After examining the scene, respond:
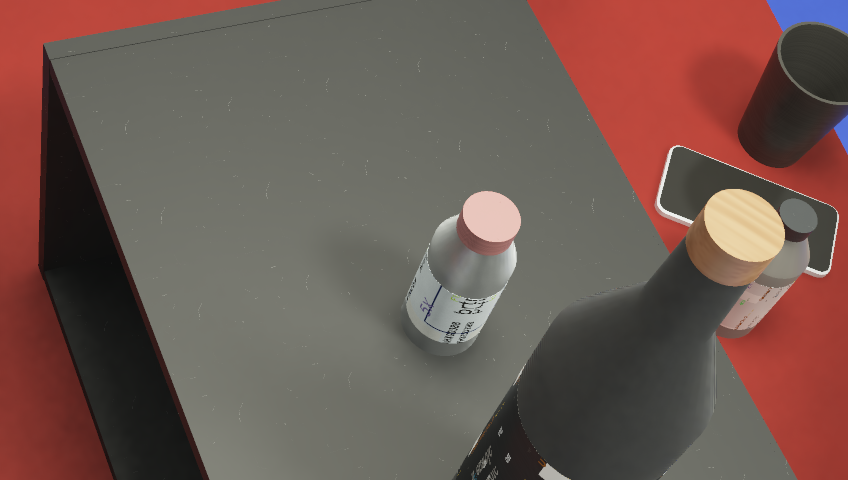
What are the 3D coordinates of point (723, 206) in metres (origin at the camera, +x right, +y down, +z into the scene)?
(0.105, -0.012, 0.508)

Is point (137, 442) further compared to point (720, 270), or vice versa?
point (137, 442)

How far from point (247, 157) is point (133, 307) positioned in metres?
0.251

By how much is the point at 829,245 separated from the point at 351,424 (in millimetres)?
610

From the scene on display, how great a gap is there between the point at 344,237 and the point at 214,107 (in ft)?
0.367

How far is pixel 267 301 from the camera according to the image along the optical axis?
793mm

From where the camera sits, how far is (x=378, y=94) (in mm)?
886

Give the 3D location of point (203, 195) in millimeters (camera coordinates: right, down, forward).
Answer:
(-124, -25, 819)

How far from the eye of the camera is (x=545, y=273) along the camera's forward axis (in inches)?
33.27

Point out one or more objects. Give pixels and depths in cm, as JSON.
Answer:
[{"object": "cup", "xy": [787, 106], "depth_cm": 120.1}]

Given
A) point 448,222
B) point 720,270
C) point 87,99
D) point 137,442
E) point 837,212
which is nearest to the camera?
point 720,270

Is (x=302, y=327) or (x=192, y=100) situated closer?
(x=302, y=327)

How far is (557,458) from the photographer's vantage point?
603 millimetres

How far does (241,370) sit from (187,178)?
12.3cm

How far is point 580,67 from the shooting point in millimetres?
1284

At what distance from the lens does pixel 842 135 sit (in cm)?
256.3

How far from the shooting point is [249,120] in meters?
0.853

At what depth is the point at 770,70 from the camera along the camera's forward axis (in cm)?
120.8
